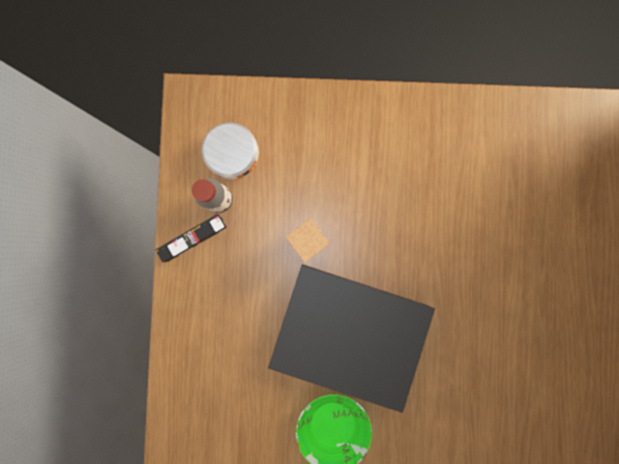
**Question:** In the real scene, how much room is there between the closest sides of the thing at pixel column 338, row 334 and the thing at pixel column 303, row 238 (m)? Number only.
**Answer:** 0.007

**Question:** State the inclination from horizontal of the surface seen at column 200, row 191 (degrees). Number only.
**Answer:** 0

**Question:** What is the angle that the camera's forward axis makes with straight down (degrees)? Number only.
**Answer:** 2

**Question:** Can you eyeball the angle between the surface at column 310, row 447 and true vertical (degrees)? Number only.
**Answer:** 39

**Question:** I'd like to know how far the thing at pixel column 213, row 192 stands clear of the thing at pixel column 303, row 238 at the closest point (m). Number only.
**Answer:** 0.106

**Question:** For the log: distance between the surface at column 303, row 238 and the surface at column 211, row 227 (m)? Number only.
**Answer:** 0.161

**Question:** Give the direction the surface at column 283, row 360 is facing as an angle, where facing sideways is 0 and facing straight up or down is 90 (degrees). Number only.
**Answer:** 90

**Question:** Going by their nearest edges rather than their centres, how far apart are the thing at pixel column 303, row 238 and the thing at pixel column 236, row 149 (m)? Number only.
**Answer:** 0.121

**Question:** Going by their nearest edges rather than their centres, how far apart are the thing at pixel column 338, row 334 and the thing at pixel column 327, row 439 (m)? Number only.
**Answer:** 0.006

